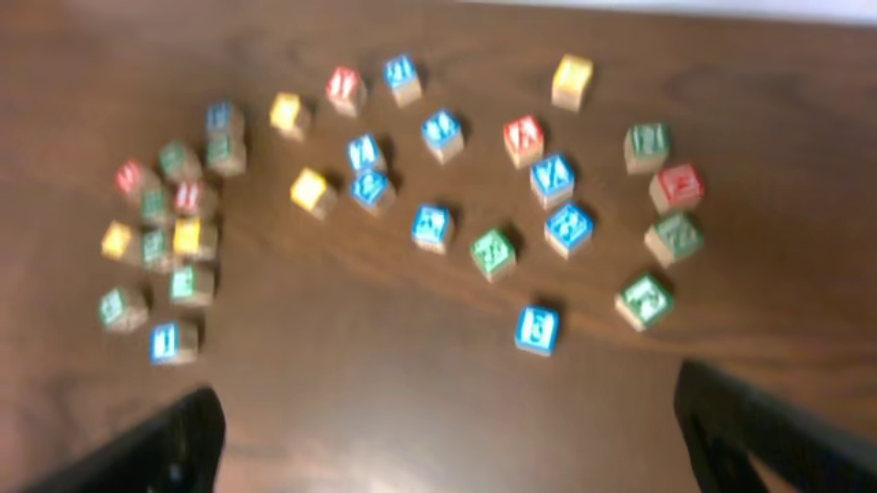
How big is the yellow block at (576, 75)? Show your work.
True size ≈ 3.1 cm
Opposite edges: (557, 70), (589, 79)
Size in pixels = √((589 - 557)² + (79 - 70)²) = 33 px
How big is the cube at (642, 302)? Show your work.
True size ≈ 3.9 cm
Opposite edges: (626, 319), (661, 284)
Size in pixels = √((661 - 626)² + (319 - 284)²) = 49 px
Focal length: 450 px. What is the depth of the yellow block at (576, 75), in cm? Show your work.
Depth = focal length · true size / size in pixels = 450 · 3.1 / 33 = 42.3 cm
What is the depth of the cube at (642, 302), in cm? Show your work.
Depth = focal length · true size / size in pixels = 450 · 3.9 / 49 = 35.8 cm
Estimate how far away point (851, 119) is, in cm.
38.7
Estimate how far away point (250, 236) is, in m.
0.489
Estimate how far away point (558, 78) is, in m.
0.429
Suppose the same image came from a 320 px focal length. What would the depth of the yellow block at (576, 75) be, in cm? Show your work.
Depth = focal length · true size / size in pixels = 320 · 3.1 / 33 = 30.1 cm
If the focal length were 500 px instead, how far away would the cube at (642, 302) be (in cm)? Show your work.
Depth = focal length · true size / size in pixels = 500 · 3.9 / 49 = 39.8 cm
